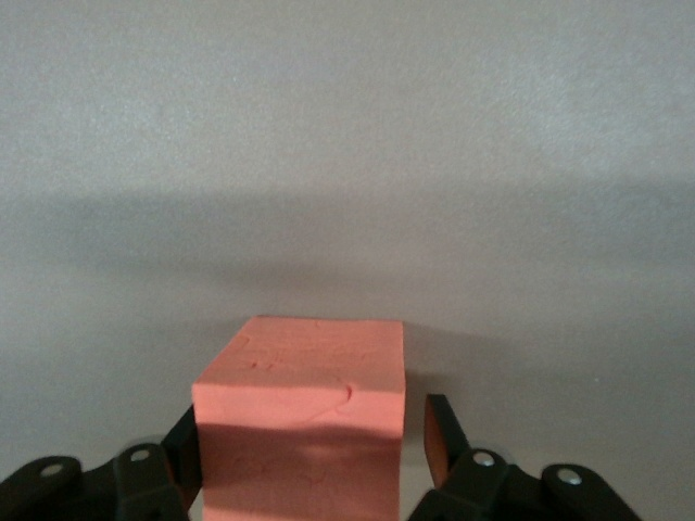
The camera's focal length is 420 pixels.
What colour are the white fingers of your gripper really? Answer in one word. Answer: Black
Please verify whether the lens is less than 0.3 metres from the surface at (626, 373). Answer yes or no. Answer: yes
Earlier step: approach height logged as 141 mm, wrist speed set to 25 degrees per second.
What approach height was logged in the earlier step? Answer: The approach height was logged as 141 mm.
What depth does the camera see the surface at (287, 269) at? Reply in plain English. Answer: I'd say 0.166 metres.
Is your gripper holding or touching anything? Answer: The block is between your gripper's fingers and looks to be against the left one, but there is a gap on the right, so it isn't gripped.
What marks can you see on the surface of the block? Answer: It has small dents and crease-like scratches.
In this image, which is closer: the orange block seen at (304, 423) or the surface at (365, 157)? Reply in plain English. Answer: The orange block seen at (304, 423).
depth of the surface at (89, 491)
Reply in plain English. Answer: 0.102 metres or so.
